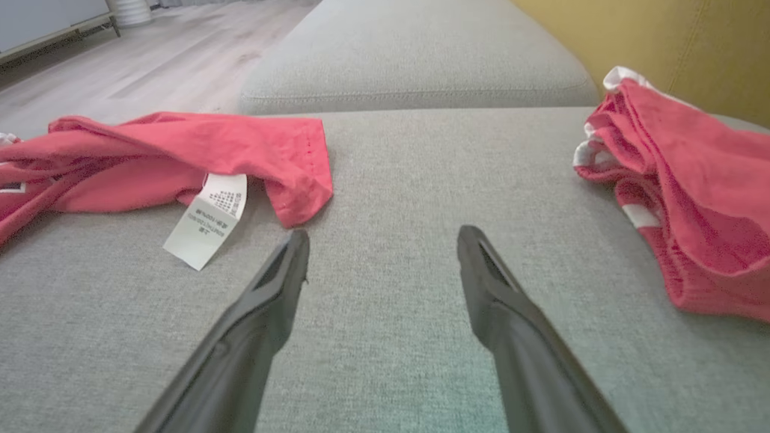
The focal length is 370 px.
Operator: The label @ <215, 208> — real length?
Robot: Looks like 5.6cm.
Operator: What would you say the width of the label @ <215, 208> is?
Robot: About 2.6cm, judging by the image.
Operator: What's the depth of the label @ <215, 208> in this frame?
Robot: I'd say 19.9cm.
Operator: quick check: the white ribbed cylinder @ <132, 8> or the red garment @ <96, 167> closer to cam?
Robot: The red garment is nearer.
